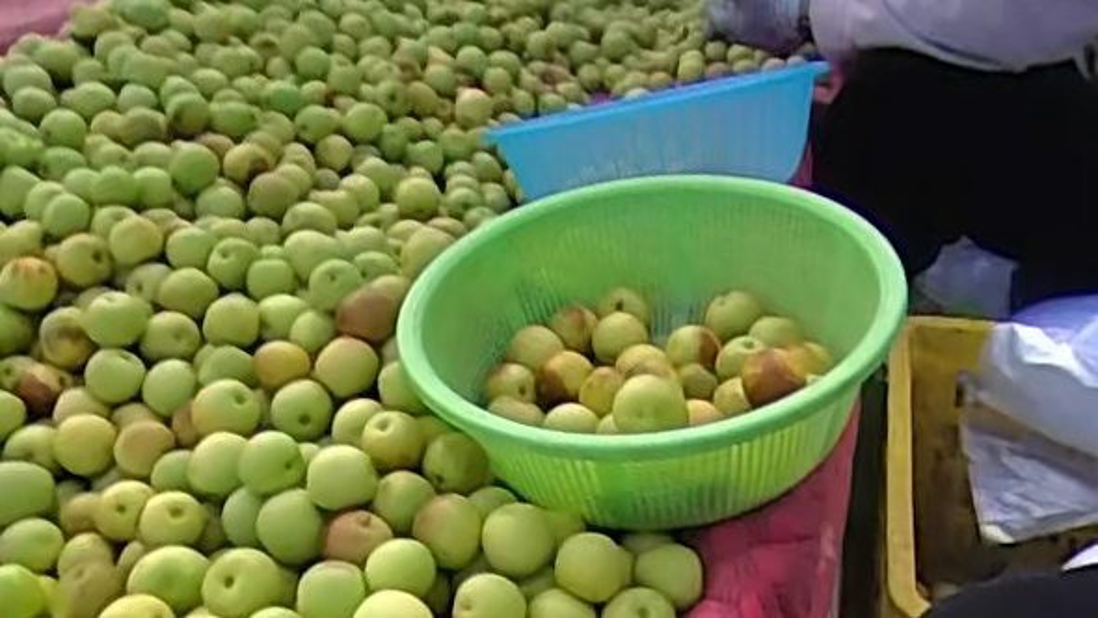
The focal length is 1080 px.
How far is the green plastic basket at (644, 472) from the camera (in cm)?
62.6
